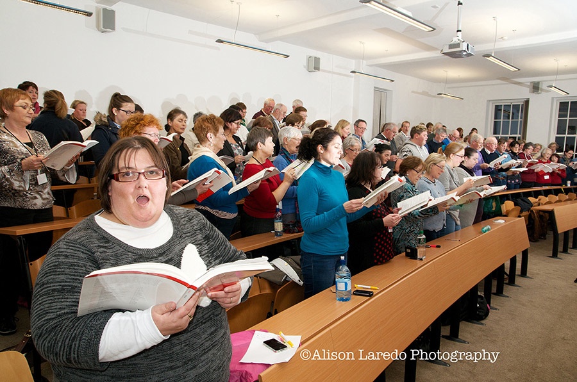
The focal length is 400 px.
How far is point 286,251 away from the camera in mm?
3527

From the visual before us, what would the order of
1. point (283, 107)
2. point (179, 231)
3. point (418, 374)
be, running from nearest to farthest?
1. point (179, 231)
2. point (418, 374)
3. point (283, 107)

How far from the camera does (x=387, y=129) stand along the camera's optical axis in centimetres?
759

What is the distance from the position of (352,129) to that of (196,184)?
1001 centimetres

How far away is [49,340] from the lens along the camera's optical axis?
994mm

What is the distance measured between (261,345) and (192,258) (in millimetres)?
636

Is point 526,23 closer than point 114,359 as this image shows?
No

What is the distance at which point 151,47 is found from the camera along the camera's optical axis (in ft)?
23.6

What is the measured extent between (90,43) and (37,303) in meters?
6.59

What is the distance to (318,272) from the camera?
2.52 meters

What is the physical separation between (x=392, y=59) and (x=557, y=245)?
7.10 metres

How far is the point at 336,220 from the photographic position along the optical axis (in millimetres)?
2404

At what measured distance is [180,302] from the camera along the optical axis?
1.01 m

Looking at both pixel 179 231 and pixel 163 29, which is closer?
pixel 179 231

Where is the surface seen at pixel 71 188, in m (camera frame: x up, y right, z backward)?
(0.02, -2.36, -4.33)

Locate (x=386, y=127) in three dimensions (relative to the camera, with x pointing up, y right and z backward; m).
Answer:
(1.23, 1.88, -7.65)

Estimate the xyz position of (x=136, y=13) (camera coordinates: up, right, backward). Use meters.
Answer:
(3.11, -2.67, -6.99)

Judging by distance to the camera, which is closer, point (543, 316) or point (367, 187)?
point (367, 187)

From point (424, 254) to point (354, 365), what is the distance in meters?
1.36

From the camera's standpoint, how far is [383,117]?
12.9m

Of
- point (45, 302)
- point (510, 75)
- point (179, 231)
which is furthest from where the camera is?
point (510, 75)

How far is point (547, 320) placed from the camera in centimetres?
371

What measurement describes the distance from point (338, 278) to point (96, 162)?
2.50 meters
